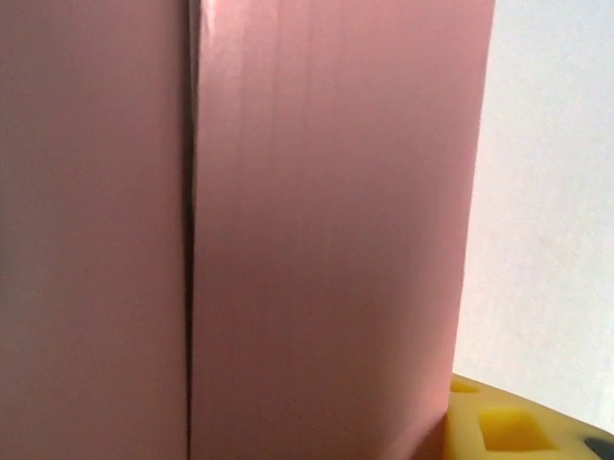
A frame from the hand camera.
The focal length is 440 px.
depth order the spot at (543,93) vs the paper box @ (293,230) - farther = the spot at (543,93)
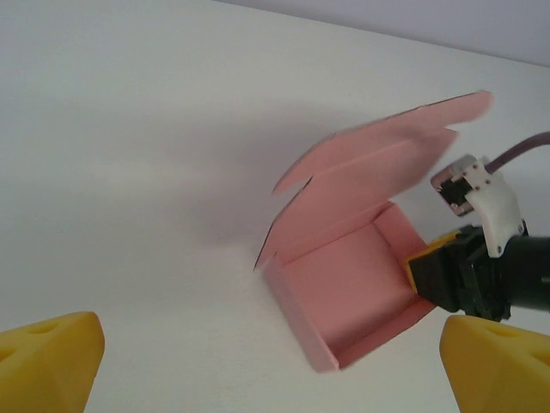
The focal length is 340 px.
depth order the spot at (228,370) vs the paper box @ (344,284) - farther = the paper box @ (344,284)
